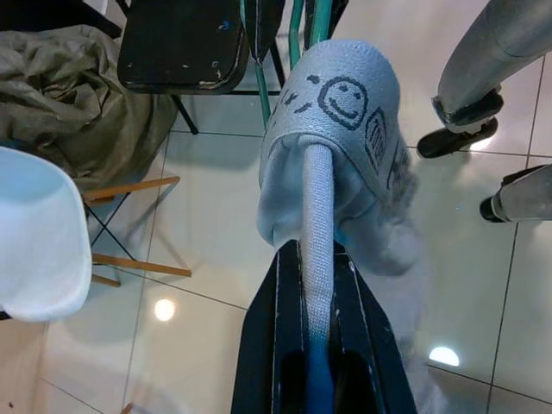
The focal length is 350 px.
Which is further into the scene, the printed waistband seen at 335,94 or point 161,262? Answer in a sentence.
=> For the printed waistband seen at 335,94 versus point 161,262, the deeper object is point 161,262.
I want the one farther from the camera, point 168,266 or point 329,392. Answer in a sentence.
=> When point 168,266 and point 329,392 are compared by camera distance, the farther is point 168,266.
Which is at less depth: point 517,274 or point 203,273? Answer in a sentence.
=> Between point 517,274 and point 203,273, the lens is nearest to point 517,274.
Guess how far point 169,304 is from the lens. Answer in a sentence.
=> The camera sees point 169,304 at a depth of 116.3 centimetres.
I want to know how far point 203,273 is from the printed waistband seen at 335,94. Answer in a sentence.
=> The distance separating point 203,273 and the printed waistband seen at 335,94 is roughly 109.1 centimetres.
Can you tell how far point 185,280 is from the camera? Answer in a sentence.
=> The camera depth at point 185,280 is 115.0 centimetres.
